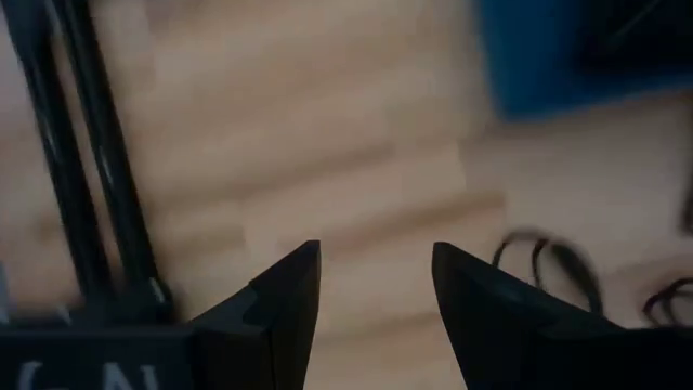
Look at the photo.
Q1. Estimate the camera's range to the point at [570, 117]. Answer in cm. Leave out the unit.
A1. 28.2

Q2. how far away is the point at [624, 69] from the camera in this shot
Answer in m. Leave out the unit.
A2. 0.272

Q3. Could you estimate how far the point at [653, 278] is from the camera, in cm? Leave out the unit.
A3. 27.4

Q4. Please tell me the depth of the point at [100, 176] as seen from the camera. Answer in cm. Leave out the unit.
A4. 34.5

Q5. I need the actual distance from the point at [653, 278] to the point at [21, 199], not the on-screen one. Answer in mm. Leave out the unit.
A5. 601

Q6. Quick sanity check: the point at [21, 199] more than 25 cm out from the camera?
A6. Yes.

